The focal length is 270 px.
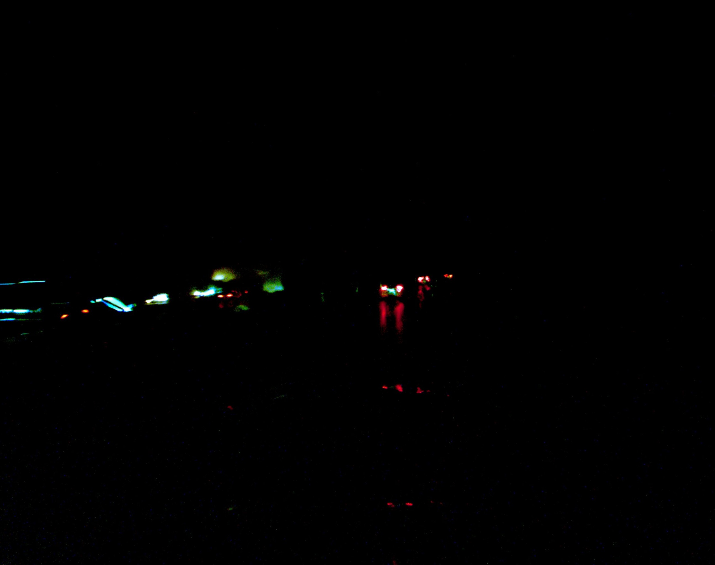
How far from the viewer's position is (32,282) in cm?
2602

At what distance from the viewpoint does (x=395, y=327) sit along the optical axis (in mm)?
8802

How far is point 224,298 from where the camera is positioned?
124 ft

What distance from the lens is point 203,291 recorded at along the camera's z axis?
9947 mm

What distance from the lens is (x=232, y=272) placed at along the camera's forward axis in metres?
10.2

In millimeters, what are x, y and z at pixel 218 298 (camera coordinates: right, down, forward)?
(-20300, 2477, 37635)

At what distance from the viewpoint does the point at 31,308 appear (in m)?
25.5

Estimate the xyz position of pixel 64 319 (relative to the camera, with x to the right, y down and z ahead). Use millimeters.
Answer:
(-15688, 2019, 14101)

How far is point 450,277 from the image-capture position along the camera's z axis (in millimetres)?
59870

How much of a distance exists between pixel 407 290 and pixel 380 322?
10.1m

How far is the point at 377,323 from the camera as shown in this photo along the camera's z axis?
9.71 m

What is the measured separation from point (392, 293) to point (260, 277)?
432 inches

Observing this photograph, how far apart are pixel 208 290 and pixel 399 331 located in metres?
7.19

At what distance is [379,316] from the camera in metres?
11.4

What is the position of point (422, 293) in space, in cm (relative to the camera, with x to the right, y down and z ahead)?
(987, 198, 4404)
